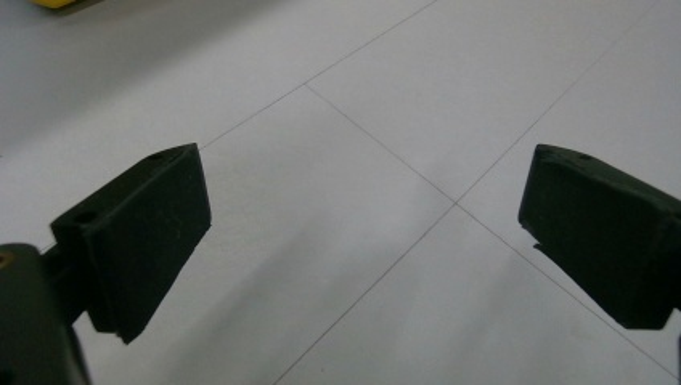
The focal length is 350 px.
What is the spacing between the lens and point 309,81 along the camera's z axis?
0.566 feet

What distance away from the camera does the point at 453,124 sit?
0.159 metres

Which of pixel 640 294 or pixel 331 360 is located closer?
pixel 640 294

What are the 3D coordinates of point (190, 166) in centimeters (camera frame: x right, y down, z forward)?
(-3.6, -0.6, 8.3)

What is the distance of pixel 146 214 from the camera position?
68mm

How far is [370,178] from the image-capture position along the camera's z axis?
5.64 inches

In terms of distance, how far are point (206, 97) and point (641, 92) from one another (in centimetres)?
21.5

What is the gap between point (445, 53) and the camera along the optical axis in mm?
185

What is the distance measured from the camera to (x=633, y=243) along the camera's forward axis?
0.063 m

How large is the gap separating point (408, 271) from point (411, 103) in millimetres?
83

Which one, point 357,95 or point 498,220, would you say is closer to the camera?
point 498,220

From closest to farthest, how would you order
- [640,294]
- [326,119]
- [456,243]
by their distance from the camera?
[640,294], [456,243], [326,119]

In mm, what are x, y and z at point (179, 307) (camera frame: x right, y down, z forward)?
(-53, 39, 115)

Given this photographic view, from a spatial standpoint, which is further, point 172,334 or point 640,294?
point 172,334

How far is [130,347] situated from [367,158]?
10.8cm

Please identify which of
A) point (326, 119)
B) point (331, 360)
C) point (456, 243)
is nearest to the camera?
point (331, 360)

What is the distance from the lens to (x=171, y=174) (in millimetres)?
76

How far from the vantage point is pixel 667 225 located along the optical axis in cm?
5.7

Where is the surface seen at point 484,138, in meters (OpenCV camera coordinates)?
(0.065, -0.024, 0.155)

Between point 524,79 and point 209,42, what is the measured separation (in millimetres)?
166

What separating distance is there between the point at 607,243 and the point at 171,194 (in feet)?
0.298

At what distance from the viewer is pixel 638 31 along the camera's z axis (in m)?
0.197
